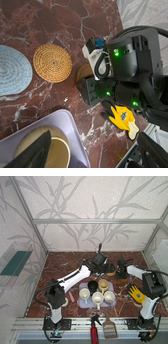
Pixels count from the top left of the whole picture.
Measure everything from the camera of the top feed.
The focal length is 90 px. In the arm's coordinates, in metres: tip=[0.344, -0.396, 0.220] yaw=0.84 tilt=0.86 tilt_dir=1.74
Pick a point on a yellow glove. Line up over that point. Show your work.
Yellow glove: pixel (121, 117)
Where the gripper would land: (49, 115)
Error right in the picture: about 0.275 m
Error up in the picture: about -0.030 m
Picture right, in the arm's axes = (cos(yaw), sin(yaw)) = (cos(0.84), sin(0.84)) = (0.667, 0.745)
Picture up, in the arm's axes = (-sin(yaw), cos(yaw)) = (-0.745, 0.667)
Move = error right * picture right + error up * picture up = 0.275 * (0.667, 0.745) + (-0.030) * (-0.745, 0.667) = (0.206, 0.185) m
Target = tip + move = (0.344, -0.396) + (0.206, 0.185) = (0.550, -0.211) m
Length of the move = sqrt(0.206^2 + 0.185^2) = 0.277 m
Lined up before moving (within 0.02 m)? 0.277 >= 0.02, so no
